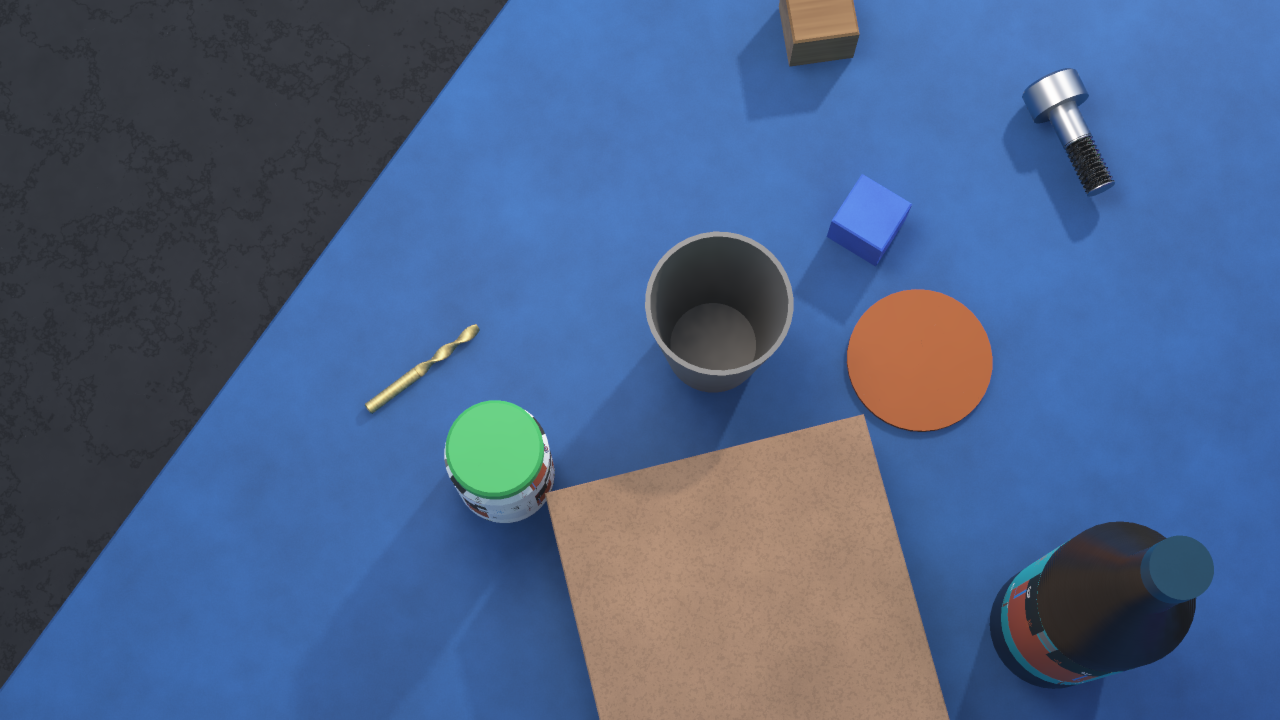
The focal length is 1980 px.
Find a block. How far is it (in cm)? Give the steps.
Position in the image: (868, 220)
Edge pixels: (849, 250), (887, 189)
Span in pixels = sqrt((887 - 849)^2 + (250 - 189)^2) = 72 px
Real span: about 4.5 cm
Distance from the camera = focal length * real span / span in pixels = 1980 * 4.5 / 72 = 123.8 cm
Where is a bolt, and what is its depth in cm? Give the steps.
Position in the image: (1069, 124)
Edge pixels: (1045, 75), (1103, 191)
Span in pixels = sqrt((1103 - 1045)^2 + (191 - 75)^2) = 130 px
Real span: about 8.2 cm
Distance from the camera = focal length * real span / span in pixels = 1980 * 8.2 / 130 = 124.9 cm
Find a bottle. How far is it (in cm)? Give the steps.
Position in the image: (1099, 605)
Edge pixels: (1082, 532), (1123, 671)
Span in pixels = sqrt((1123 - 1082)^2 + (671 - 532)^2) = 145 px
Real span: about 7.4 cm
Distance from the camera = focal length * real span / span in pixels = 1980 * 7.4 / 145 = 101.0 cm
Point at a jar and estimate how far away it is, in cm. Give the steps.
Position in the image: (499, 461)
Edge pixels: (454, 484), (546, 438)
Span in pixels = sqrt((546 - 454)^2 + (484 - 438)^2) = 103 px
Real span: about 5.9 cm
Distance from the camera = focal length * real span / span in pixels = 1980 * 5.9 / 103 = 113.4 cm
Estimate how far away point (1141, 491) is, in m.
1.230
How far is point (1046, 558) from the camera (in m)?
1.084
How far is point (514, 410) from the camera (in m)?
1.142
